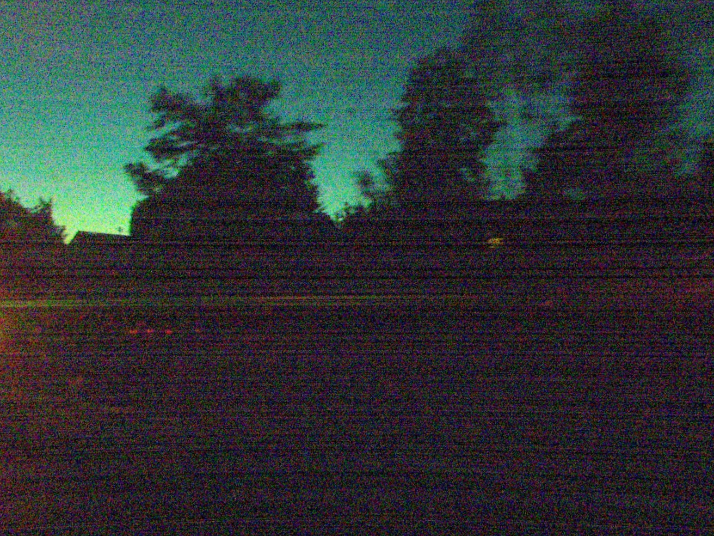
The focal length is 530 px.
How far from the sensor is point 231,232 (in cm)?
2554

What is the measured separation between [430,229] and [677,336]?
10.8 meters

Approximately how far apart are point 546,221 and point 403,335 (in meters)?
5.86

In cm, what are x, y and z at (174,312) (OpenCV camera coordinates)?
(-719, 169, 2078)

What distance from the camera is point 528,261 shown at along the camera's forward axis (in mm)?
17922

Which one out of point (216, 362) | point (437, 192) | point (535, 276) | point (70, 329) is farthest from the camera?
point (70, 329)

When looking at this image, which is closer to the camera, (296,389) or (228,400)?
(228,400)

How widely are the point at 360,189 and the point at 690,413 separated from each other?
15351 millimetres

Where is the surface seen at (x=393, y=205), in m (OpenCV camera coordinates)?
(1.41, -2.32, 20.99)

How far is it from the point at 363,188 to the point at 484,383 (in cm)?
1082

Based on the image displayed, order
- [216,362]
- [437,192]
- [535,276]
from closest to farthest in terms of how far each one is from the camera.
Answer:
[216,362]
[535,276]
[437,192]

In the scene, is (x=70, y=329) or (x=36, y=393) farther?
(x=70, y=329)

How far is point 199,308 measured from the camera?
24.8 metres

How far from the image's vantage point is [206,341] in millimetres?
17684

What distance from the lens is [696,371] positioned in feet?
35.1

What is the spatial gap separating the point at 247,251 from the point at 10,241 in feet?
72.7

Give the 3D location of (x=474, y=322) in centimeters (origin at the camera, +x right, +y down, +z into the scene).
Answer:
(318, 142, 1453)

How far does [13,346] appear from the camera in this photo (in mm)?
18258

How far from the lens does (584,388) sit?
10202mm

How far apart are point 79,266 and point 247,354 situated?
2058cm

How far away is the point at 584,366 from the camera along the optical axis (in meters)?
11.6

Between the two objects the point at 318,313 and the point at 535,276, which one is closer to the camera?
the point at 535,276

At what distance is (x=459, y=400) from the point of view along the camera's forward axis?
859 cm
